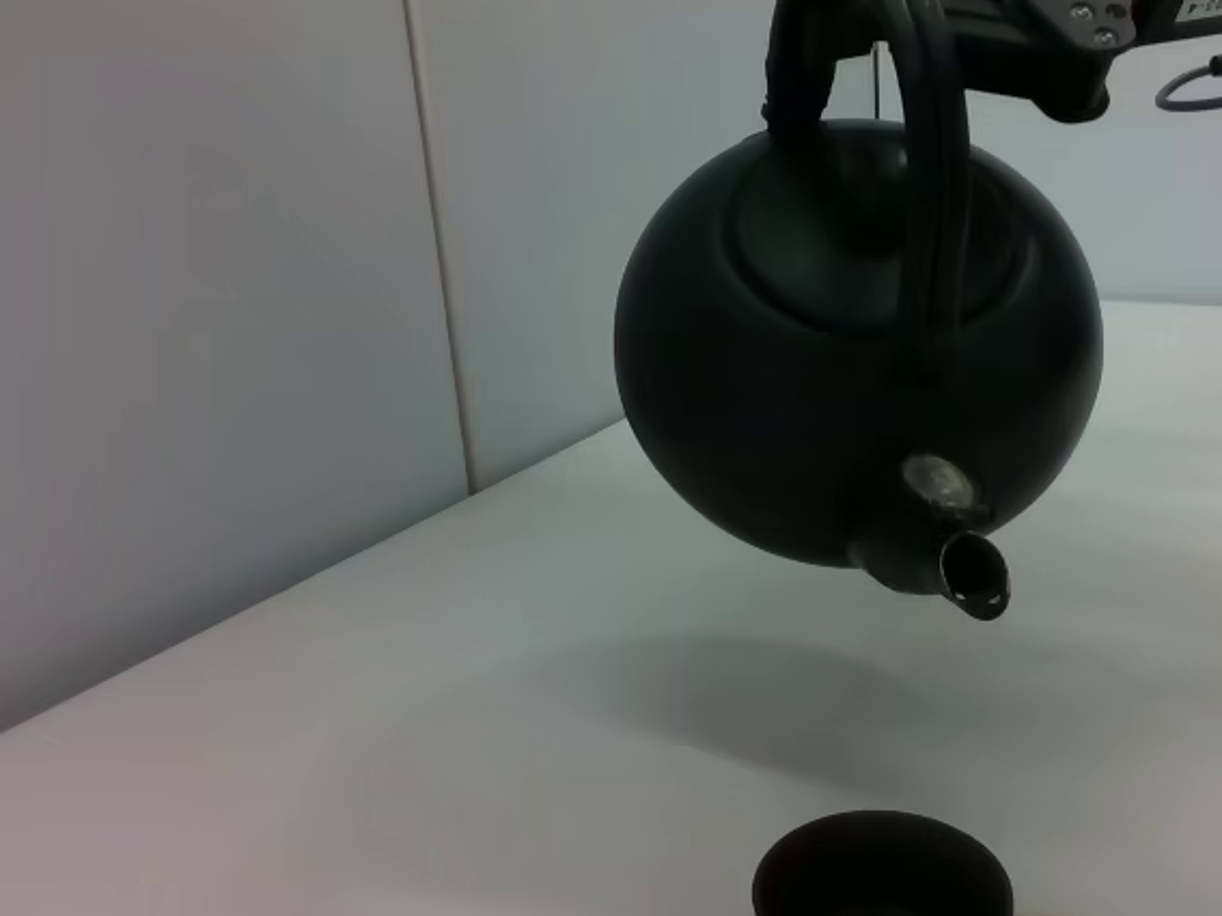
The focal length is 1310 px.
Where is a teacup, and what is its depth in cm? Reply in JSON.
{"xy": [880, 893], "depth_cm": 28.5}
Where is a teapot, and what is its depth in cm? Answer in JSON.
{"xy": [852, 382], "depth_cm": 27.7}
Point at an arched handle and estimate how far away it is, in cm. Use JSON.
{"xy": [934, 113], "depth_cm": 24.5}
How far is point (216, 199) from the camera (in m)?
0.46
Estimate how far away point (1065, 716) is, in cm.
36.9
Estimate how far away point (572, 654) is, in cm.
43.0
